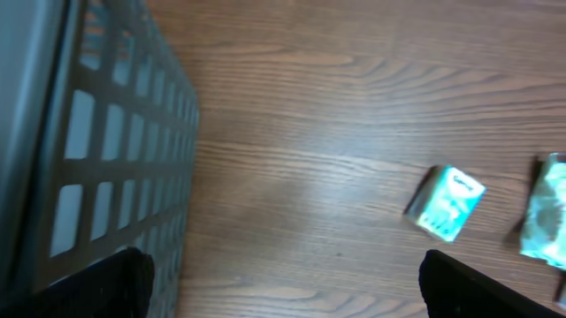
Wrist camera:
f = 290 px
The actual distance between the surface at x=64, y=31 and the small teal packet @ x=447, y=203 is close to 13.4 inches.
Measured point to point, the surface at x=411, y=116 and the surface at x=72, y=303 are 13.9 inches apart.
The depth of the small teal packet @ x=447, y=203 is 12.2 inches.
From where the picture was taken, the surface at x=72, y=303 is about 2.5 inches away.
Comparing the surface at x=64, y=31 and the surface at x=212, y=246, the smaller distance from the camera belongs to the surface at x=64, y=31.
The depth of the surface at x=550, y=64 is 13.6 inches.
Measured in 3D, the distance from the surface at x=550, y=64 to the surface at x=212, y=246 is 18.2 inches.
